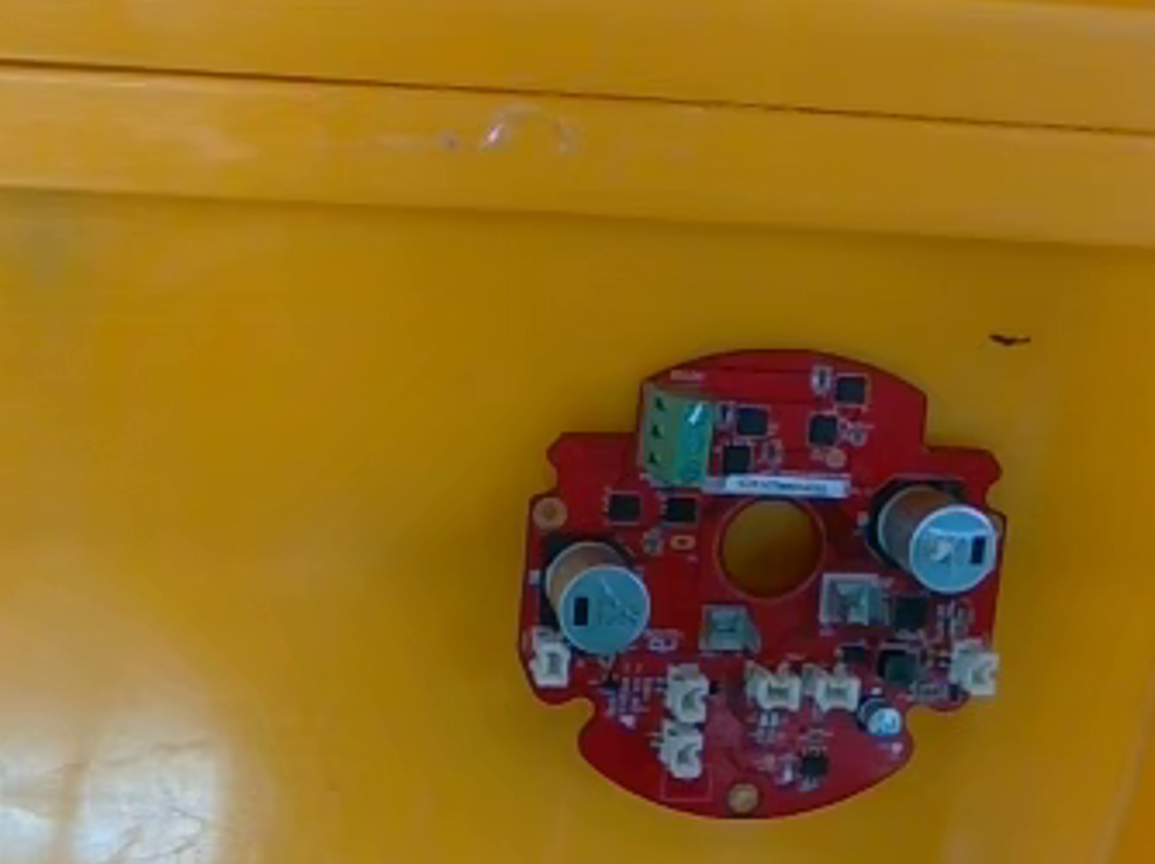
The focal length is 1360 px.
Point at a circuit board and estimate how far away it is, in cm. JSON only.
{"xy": [765, 582], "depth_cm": 25.8}
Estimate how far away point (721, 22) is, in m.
0.17
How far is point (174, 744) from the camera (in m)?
0.27
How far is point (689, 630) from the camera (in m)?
0.25
